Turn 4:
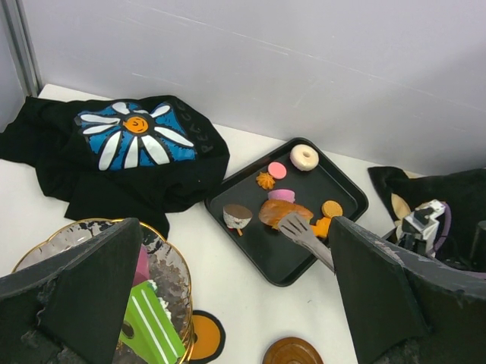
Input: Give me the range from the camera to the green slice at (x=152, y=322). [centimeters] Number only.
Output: 27.0
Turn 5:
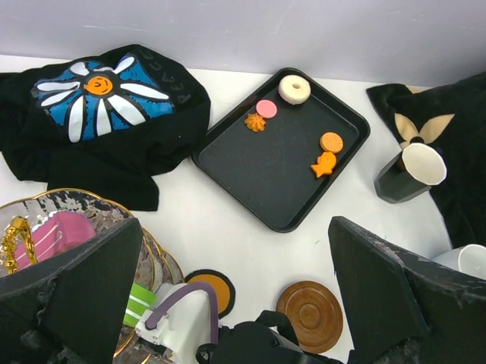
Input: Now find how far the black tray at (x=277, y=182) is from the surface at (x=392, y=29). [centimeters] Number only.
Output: 39.2
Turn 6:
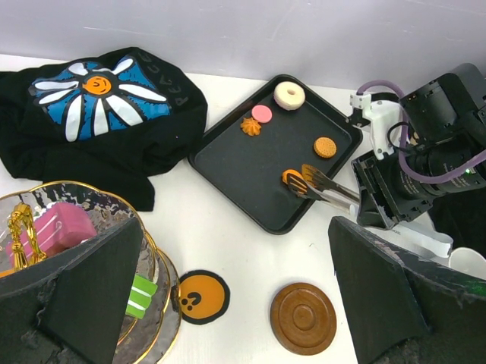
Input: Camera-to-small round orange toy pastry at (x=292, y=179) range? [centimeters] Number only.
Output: 61.9
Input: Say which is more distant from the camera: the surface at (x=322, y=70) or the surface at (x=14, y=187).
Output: surface at (x=322, y=70)
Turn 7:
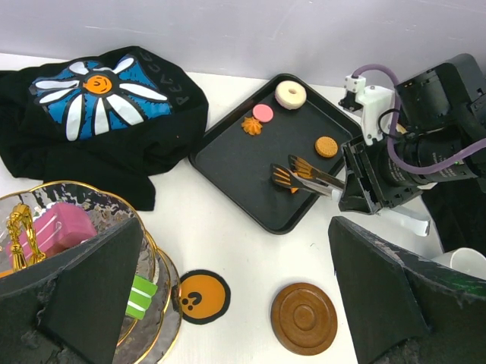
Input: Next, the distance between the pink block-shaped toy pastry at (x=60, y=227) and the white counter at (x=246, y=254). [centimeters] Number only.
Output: 34.8
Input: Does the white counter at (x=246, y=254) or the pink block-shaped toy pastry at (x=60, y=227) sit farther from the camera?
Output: white counter
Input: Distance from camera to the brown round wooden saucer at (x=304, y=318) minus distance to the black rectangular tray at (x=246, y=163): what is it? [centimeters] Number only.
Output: -11.7
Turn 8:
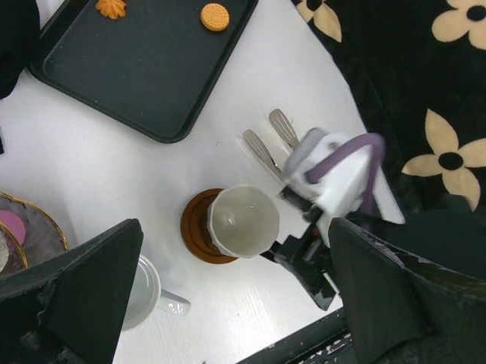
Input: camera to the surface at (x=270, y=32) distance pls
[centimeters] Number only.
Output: 58.2
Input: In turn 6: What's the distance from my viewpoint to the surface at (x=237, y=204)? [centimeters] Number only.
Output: 57.7
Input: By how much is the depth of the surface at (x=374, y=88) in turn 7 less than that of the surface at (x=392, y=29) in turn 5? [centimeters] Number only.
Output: 25.5
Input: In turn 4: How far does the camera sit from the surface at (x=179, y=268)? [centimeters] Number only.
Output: 32.4
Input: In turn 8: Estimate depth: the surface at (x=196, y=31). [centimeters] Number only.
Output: 53.6
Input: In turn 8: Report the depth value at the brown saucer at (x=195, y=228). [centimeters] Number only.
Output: 46.1
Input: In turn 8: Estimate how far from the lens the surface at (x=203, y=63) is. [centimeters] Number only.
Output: 52.8
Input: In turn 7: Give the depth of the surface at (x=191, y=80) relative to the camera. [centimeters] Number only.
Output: 64.2
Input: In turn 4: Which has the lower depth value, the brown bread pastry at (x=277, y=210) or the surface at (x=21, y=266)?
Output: surface at (x=21, y=266)
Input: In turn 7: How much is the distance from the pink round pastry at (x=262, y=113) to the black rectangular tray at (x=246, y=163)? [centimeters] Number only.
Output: 12.9
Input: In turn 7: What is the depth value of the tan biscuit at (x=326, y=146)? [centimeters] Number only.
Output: 68.8
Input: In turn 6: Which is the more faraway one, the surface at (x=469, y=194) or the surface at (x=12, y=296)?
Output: surface at (x=469, y=194)
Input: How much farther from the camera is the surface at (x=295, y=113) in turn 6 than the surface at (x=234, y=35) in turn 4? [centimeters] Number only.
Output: 13.0
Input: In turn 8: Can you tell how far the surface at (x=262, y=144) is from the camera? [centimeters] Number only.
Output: 52.8
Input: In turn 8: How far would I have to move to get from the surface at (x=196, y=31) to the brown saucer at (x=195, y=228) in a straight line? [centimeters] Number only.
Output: 32.2
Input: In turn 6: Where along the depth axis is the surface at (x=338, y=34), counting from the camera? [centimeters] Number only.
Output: 66.3
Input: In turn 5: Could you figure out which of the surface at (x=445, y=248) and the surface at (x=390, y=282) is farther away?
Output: surface at (x=445, y=248)
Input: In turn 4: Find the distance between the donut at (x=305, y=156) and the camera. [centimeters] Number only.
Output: 76.6
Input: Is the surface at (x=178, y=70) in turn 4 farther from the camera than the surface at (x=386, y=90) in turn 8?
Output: yes
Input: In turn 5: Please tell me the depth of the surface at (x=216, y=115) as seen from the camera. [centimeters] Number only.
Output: 66.3
